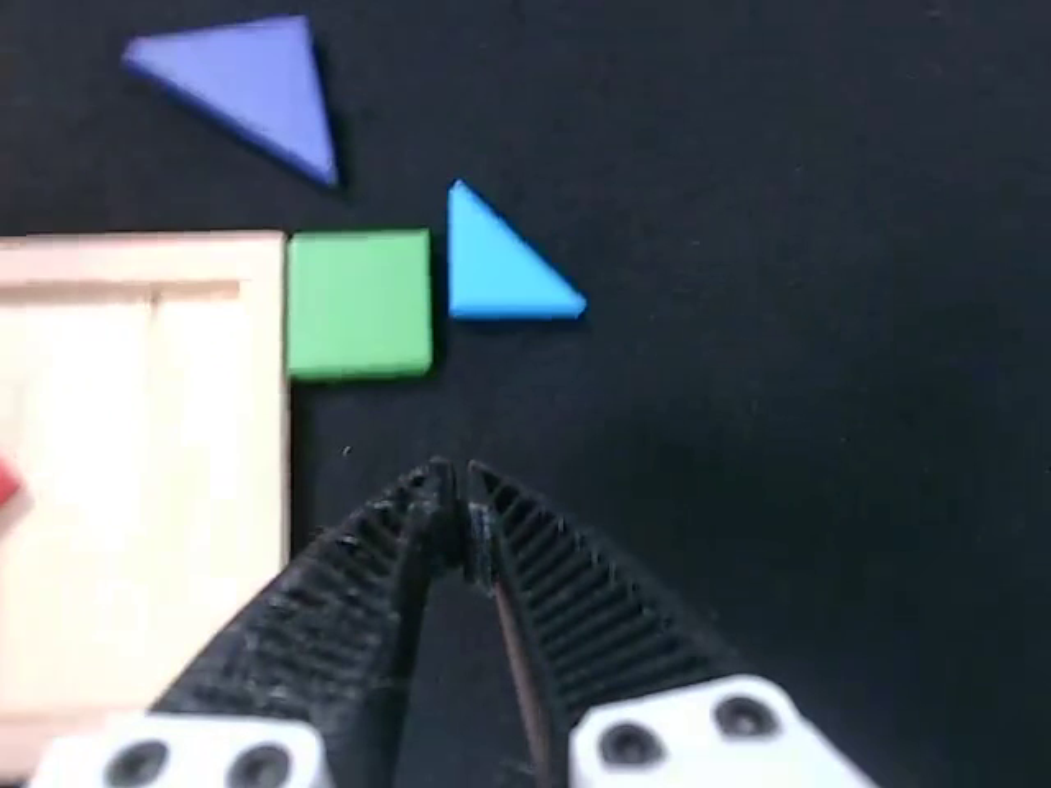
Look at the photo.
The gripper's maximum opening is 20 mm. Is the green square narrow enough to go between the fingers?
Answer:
No
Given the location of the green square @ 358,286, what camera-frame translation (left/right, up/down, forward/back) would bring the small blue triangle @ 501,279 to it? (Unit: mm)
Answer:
36 mm to the left, 2 mm down, 3 mm back
